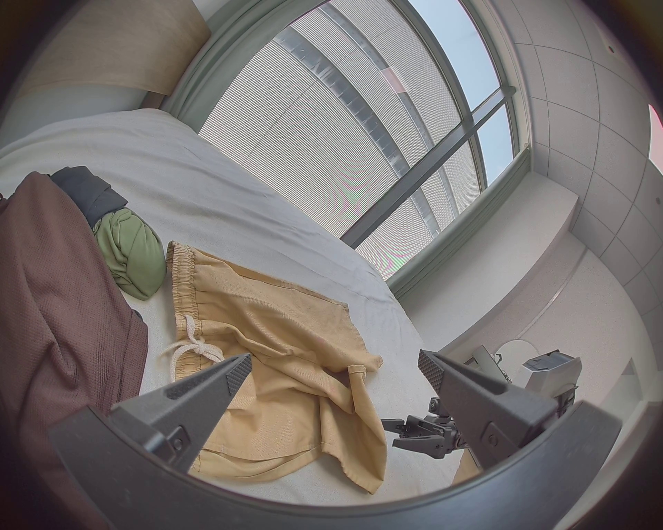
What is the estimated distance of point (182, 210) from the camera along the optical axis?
0.293 metres

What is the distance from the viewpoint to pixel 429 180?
1.366 m

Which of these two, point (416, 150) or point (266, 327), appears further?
point (416, 150)

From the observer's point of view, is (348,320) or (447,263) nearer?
(348,320)

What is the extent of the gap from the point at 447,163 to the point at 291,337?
1.854 meters

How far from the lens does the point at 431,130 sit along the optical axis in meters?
1.104

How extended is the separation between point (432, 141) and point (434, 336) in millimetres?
1907

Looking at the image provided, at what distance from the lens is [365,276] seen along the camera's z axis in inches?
43.99

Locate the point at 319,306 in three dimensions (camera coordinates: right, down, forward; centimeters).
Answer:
(-2.8, 10.2, 43.7)

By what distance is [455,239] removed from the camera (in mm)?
1753

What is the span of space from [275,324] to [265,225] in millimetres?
413

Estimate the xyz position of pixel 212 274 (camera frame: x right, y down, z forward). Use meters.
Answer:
(-0.147, 0.011, 0.197)

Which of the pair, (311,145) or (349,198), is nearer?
(311,145)

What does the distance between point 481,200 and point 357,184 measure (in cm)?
143.4

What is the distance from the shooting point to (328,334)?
0.391 metres

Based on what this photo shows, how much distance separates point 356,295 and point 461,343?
6.304ft

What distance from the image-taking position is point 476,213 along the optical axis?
1.565 m

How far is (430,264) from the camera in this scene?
188.5 centimetres

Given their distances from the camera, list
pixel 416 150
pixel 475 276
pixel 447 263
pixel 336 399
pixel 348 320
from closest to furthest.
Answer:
pixel 336 399
pixel 348 320
pixel 416 150
pixel 475 276
pixel 447 263

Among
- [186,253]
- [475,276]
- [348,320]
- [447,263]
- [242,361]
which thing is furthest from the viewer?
[447,263]

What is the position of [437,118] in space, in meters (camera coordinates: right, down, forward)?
(0.852, -1.186, 1.039)

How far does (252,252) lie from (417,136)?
1.483m

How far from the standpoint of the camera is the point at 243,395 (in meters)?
0.161
